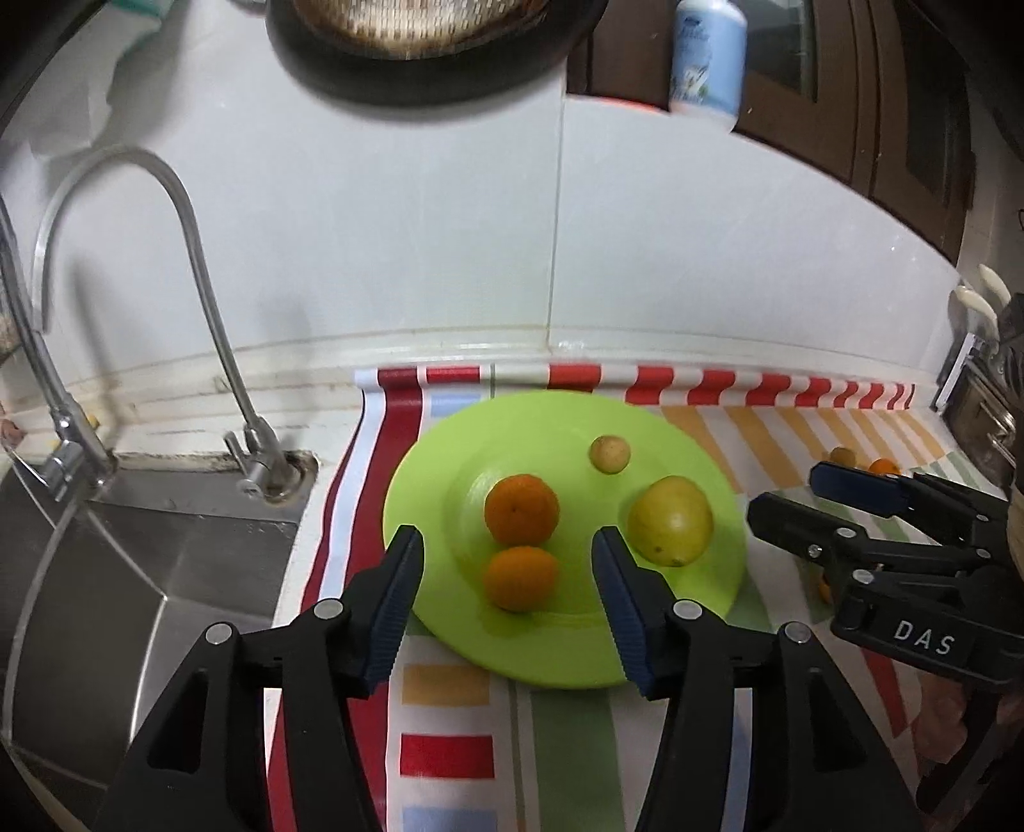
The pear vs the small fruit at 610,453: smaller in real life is the small fruit.
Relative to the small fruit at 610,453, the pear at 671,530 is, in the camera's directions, 0.6 in to the right, 1.4 in down and 2.7 in back.
